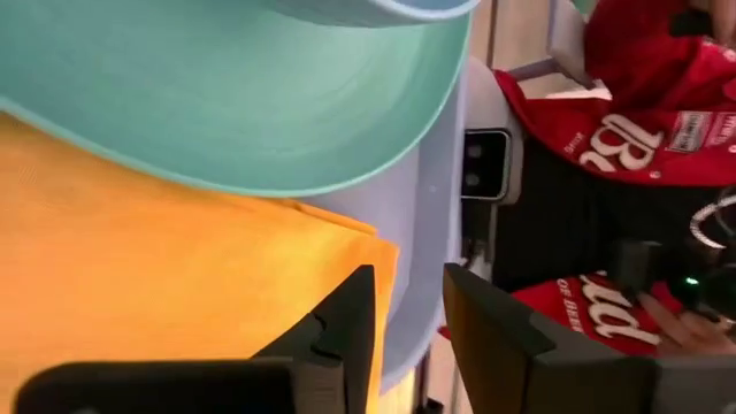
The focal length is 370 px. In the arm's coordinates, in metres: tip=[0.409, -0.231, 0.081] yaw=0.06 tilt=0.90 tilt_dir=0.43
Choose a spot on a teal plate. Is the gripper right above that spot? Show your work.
Teal plate: pixel (242, 99)
Going straight down, the gripper lands at: (276, 252)
Offset right in the image ≈ -0.012 m
Offset up in the image ≈ 0.059 m
Image right, in the arm's axes = (cos(yaw), sin(yaw)) = (cos(0.06), sin(0.06)) = (0.998, 0.060)
Image up, in the arm's axes = (-sin(yaw), cos(yaw)) = (-0.060, 0.998)
Move = offset right * image right + offset up * image up = -0.012 * (0.998, 0.060) + 0.059 * (-0.060, 0.998) = (-0.016, 0.058) m
New position = tip + move = (0.409, -0.231) + (-0.016, 0.058) = (0.393, -0.173) m
Length of the move = sqrt((-0.016)^2 + 0.058^2) = 0.060 m
Lined up (within 0.02 m)? 0.060 >= 0.02, so no
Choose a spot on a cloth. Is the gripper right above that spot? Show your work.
Cloth: pixel (159, 270)
Going straight down, the gripper lands at: (276, 252)
Offset right in the image ≈ -0.043 m
Offset up in the image ≈ -0.001 m
Image right, in the arm's axes = (cos(yaw), sin(yaw)) = (cos(0.06), sin(0.06)) = (0.998, 0.060)
Image up, in the arm's axes = (-sin(yaw), cos(yaw)) = (-0.060, 0.998)
Move = offset right * image right + offset up * image up = -0.043 * (0.998, 0.060) + (-0.001) * (-0.060, 0.998) = (-0.043, -0.004) m
New position = tip + move = (0.409, -0.231) + (-0.043, -0.004) = (0.366, -0.235) m
Length of the move = sqrt((-0.043)^2 + (-0.004)^2) = 0.043 m
Lined up (within 0.02 m)? 0.043 >= 0.02, so no
